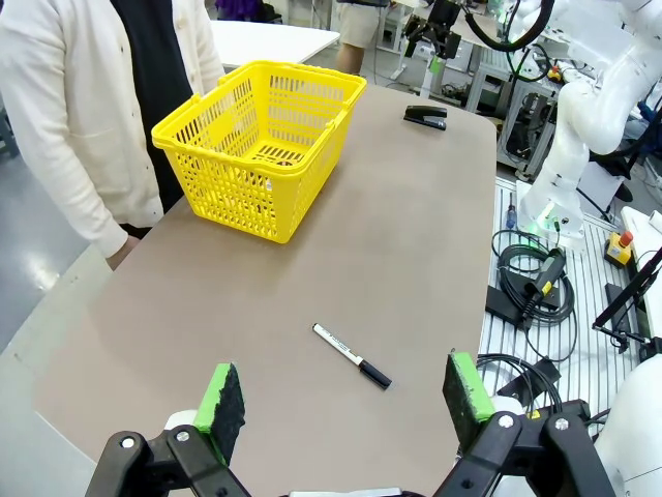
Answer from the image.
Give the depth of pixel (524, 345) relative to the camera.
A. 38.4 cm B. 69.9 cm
B
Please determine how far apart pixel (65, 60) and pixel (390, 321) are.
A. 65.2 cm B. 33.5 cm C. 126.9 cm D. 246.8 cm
A
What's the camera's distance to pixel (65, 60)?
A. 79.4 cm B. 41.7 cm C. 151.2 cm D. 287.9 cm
B
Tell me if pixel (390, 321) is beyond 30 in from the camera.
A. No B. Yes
A
